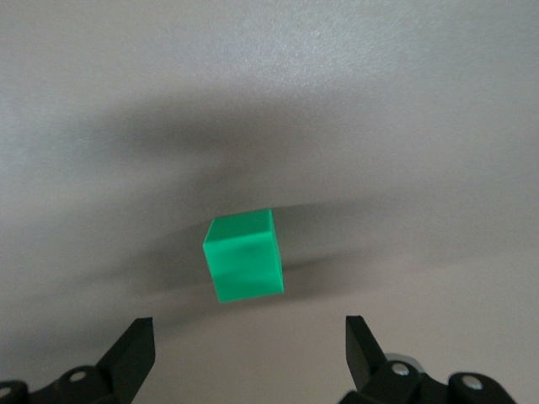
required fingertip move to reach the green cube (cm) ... left: 0, up: 4, back: 0
